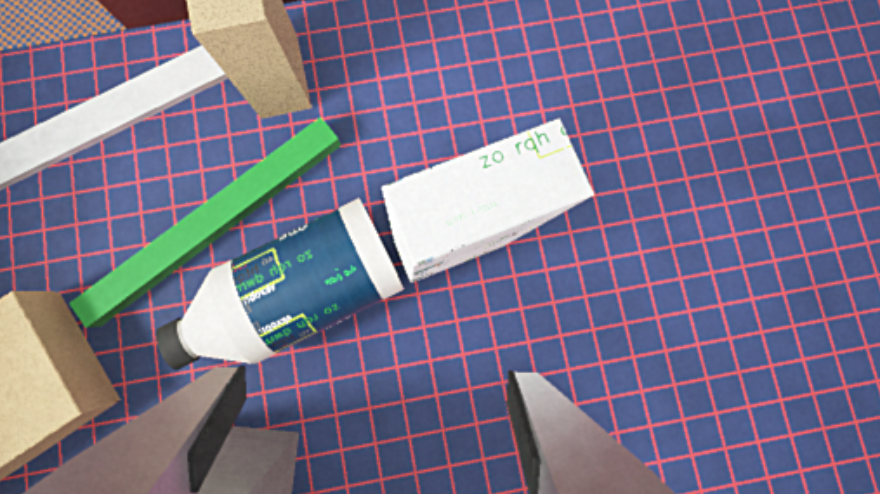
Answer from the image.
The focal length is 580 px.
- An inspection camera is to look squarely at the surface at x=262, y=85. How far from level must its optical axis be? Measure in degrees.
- ~0°
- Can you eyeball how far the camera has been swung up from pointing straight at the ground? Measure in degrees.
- ~6°
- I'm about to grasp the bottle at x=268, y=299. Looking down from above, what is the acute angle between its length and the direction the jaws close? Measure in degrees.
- ~27°
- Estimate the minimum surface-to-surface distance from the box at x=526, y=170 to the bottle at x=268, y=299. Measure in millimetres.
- ~7 millimetres
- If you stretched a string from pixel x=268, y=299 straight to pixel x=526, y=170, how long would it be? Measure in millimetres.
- ~199 millimetres
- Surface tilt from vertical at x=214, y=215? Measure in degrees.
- ~89°
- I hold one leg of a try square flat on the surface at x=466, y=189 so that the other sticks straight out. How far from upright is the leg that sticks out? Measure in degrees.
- ~0°
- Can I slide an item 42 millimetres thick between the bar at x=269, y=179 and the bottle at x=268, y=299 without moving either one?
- no
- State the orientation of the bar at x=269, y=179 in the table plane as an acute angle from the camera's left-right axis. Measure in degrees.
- ~39°
